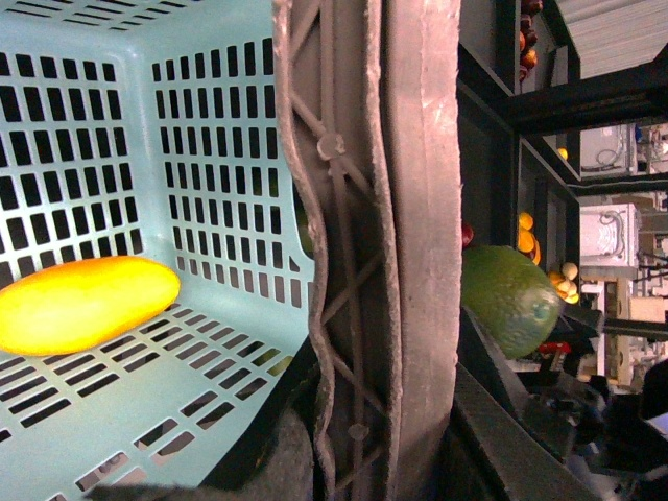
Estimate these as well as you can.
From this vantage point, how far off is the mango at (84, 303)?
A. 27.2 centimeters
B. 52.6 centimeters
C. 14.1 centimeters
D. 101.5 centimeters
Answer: A
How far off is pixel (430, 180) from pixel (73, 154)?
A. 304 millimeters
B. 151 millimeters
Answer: A
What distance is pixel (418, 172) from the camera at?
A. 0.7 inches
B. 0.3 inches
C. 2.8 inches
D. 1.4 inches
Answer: C
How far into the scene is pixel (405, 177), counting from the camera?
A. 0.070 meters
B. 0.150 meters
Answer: A
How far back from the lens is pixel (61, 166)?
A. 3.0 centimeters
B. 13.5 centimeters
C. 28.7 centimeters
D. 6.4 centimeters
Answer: C
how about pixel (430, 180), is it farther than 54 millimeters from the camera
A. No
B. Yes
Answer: B
